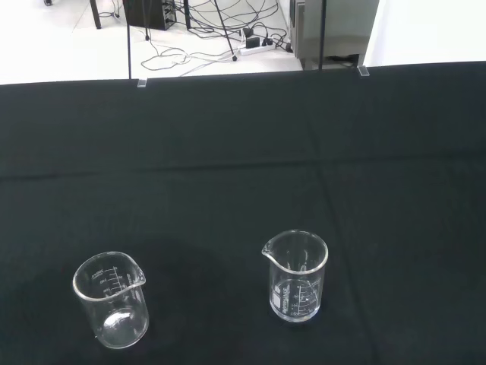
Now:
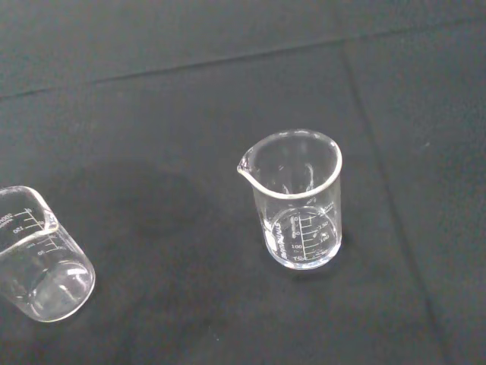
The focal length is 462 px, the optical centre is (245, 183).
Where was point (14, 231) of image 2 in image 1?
[100, 282]
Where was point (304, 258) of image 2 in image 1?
[298, 313]
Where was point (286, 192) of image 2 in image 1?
[289, 267]
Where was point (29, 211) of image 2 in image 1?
[115, 268]
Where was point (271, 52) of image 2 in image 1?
[269, 163]
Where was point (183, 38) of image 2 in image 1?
[202, 143]
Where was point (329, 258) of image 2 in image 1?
[311, 316]
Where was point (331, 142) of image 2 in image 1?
[322, 241]
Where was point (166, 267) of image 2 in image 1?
[199, 314]
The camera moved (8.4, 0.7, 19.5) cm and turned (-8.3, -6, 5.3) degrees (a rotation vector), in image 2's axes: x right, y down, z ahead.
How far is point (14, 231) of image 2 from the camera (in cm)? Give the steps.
Same point in image 1: (100, 282)
Lens distortion: small
With the camera's turn undone = (100, 282) rotated by (8.3, 6, -5.3) degrees = (160, 222)
Disparity in x = 160 − 14 = 146 px
Pixels from centre = 160 − 245 = -85 px
Depth = (focal length × move right − pixels from centre × move ahead) / disparity = (462 × 8.4 − (-85) × 19.5) / 146 = (3880.8 − (-1657.5)) / 146 = 5538.3 / 146 = 37.9 cm
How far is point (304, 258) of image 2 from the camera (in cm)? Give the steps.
Same point in image 1: (298, 313)
Lens distortion: small
With the camera's turn undone = (298, 313) rotated by (8.3, 6, -5.3) degrees = (354, 237)
Disparity in x = 354 − 304 = 50 px
Pixels from centre = 354 − 245 = 109 px
Depth = (focal length × move right − pixels from centre × move ahead) / disparity = (462 × 8.4 − 109 × 19.5) / 50 = (3880.8 − 2125.5) / 50 = 1755.3 / 50 = 35.1 cm
